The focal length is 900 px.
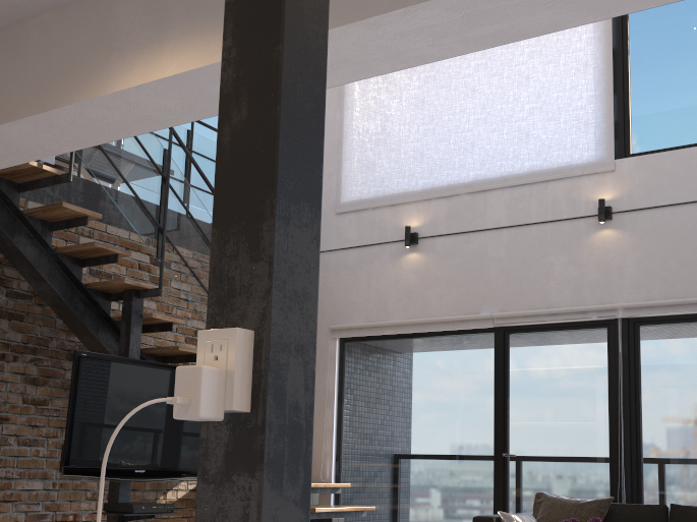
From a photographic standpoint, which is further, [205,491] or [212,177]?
[212,177]

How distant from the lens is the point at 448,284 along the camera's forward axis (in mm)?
7662

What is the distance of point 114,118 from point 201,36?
2.19 feet

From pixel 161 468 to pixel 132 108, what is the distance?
3.04 m

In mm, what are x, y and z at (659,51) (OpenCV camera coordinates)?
(2434, -1634, 7136)

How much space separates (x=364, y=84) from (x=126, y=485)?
448cm

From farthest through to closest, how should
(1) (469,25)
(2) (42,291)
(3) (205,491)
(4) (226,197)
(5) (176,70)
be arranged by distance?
(2) (42,291), (5) (176,70), (1) (469,25), (4) (226,197), (3) (205,491)

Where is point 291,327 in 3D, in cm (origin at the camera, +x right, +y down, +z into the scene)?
(-7, 8, 109)

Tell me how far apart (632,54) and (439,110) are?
170 cm

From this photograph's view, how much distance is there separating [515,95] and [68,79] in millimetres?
4818

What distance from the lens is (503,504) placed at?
7.03 metres

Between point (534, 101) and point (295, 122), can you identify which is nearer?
point (295, 122)

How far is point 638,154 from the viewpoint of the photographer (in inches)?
277

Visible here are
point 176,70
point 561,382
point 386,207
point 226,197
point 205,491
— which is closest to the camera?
point 205,491

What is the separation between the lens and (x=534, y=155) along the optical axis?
746 centimetres

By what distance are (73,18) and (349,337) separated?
4906 millimetres

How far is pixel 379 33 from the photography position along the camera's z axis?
292 centimetres

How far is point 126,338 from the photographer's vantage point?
5.99 m

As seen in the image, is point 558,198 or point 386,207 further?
point 386,207

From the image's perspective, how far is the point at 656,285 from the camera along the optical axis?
6677 millimetres

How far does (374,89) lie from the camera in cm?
852

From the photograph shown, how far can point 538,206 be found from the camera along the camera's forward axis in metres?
7.35

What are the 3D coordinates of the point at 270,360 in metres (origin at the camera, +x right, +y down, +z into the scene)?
(-0.09, 0.12, 1.05)
